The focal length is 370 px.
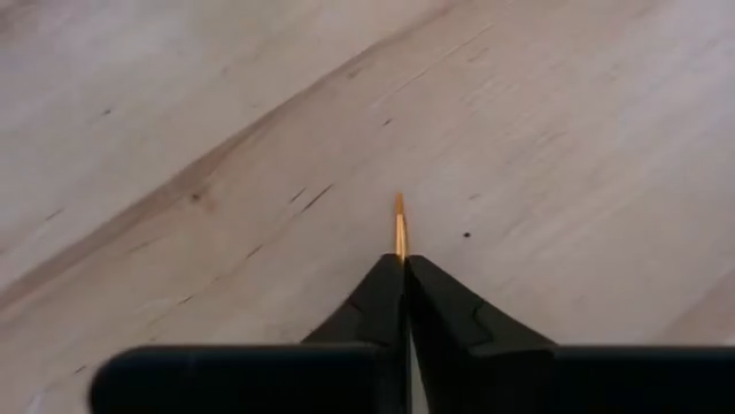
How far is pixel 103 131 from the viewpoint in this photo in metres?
0.104

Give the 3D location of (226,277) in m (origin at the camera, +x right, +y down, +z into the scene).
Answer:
(-0.039, 0.018, 0.100)

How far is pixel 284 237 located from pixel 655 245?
0.103 metres

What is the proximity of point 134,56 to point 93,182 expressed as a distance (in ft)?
0.125

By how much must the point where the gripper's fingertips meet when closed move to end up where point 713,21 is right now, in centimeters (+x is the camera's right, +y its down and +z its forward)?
(9.2, -7.6, 0.1)

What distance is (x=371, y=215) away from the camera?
10.2 centimetres

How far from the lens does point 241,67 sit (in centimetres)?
10.7

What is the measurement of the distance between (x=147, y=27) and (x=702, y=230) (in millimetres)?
169

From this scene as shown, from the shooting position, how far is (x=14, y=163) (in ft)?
0.338

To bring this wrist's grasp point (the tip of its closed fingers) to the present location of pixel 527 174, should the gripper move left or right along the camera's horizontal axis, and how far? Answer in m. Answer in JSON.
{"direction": "right", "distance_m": 0.034}

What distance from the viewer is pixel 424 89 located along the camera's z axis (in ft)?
0.351

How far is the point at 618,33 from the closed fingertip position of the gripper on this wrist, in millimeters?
96

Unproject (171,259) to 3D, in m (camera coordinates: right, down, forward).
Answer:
(-0.054, 0.013, 0.100)

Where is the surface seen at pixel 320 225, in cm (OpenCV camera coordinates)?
(-1.4, 0.4, 10.2)

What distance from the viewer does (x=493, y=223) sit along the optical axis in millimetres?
102

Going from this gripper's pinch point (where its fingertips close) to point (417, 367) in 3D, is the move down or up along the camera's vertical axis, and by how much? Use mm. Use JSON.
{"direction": "down", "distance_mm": 22}

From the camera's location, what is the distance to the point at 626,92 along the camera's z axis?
107 mm

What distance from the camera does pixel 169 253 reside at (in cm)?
10.1

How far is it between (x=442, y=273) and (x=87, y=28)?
12.3 centimetres

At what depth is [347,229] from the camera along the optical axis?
102 millimetres

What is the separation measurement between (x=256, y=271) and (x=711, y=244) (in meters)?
0.126
